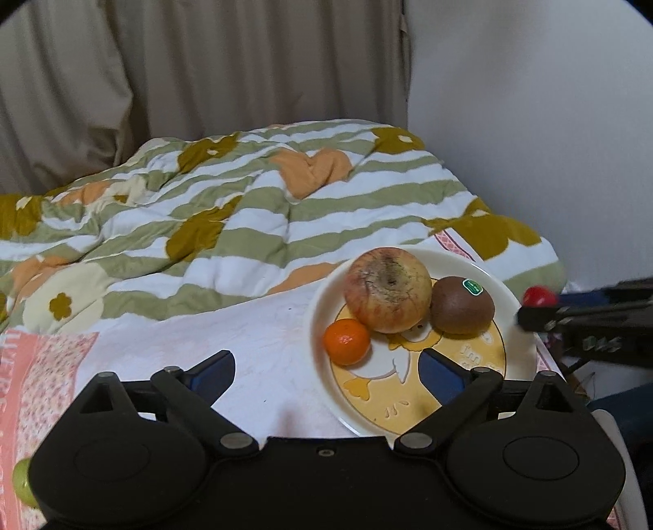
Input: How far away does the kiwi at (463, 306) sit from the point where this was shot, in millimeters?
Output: 241 millimeters
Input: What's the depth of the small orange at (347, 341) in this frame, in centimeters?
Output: 23 centimeters
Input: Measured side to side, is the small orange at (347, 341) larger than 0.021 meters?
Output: Yes
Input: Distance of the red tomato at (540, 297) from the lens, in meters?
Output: 0.18 meters
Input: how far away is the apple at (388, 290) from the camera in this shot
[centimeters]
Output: 23 centimeters
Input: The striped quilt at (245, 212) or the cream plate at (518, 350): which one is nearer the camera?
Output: The cream plate
